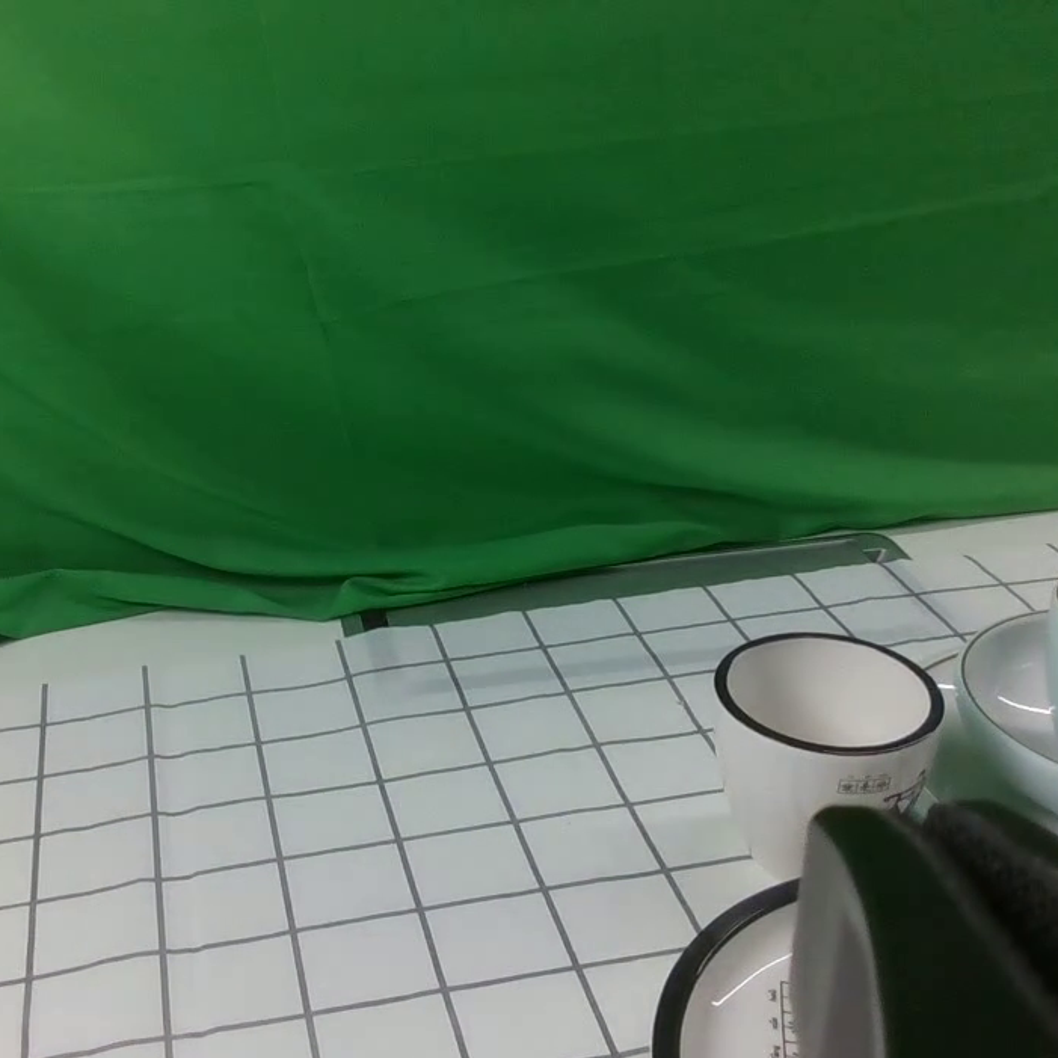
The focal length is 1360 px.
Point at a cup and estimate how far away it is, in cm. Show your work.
Pixel: (809, 676)
Edges: (725, 787), (920, 668)
Apparent size = sqrt((920 - 725)^2 + (787 - 668)^2) = 228 px
Physical size: about 8.2 cm
Distance = focal length * physical size / apparent size = 1360 * 8.2 / 228 = 48.9 cm
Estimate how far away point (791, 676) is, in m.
0.518
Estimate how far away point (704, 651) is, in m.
0.646
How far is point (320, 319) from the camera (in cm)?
65.6
